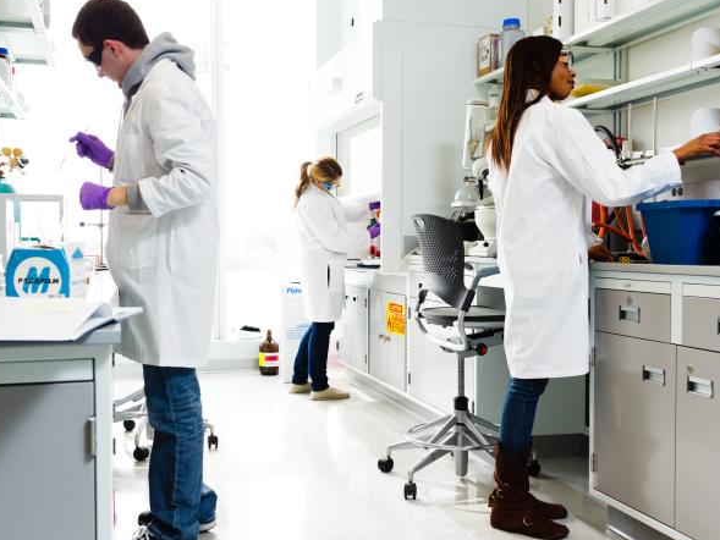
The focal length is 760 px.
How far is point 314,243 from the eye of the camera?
4543mm

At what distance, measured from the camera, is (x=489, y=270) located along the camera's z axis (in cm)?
270

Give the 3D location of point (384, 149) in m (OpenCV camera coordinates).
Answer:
(0.12, -0.61, 3.86)

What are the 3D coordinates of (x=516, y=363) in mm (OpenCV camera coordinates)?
(477, 285, 2312)

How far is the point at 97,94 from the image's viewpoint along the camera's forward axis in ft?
17.0

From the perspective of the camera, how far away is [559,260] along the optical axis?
2241 millimetres

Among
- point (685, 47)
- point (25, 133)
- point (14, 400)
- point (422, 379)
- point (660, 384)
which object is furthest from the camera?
point (25, 133)

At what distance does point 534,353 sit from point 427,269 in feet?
2.64

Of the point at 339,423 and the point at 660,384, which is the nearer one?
the point at 660,384

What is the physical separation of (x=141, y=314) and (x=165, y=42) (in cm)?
73

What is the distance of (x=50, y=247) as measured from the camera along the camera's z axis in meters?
1.64

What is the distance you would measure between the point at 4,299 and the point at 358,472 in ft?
6.61

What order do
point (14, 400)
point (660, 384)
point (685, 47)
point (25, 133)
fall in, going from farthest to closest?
point (25, 133) > point (685, 47) > point (660, 384) > point (14, 400)

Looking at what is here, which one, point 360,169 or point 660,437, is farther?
point 360,169

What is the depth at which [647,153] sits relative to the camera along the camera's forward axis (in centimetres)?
311

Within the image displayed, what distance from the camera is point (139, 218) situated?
6.36 feet

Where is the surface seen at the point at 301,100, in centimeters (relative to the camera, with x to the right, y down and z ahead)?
(-44, -127, 570)

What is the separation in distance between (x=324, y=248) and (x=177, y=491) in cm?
258

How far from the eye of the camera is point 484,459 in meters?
3.15

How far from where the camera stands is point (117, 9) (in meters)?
1.92

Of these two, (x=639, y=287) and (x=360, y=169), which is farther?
(x=360, y=169)

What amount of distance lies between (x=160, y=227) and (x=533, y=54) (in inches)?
49.3

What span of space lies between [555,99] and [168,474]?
164 centimetres
